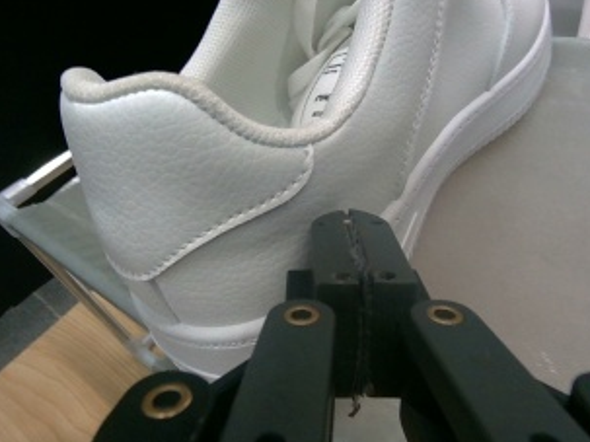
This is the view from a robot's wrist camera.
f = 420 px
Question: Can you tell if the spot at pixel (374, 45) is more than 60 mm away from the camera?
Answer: yes

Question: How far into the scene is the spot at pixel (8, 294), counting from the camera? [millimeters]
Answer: 1182 mm

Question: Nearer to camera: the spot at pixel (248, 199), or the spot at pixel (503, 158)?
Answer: the spot at pixel (248, 199)

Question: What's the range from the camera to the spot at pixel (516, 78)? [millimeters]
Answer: 177 mm

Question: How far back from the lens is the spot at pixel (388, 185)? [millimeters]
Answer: 139 mm

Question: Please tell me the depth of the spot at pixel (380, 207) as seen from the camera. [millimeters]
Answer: 141 mm

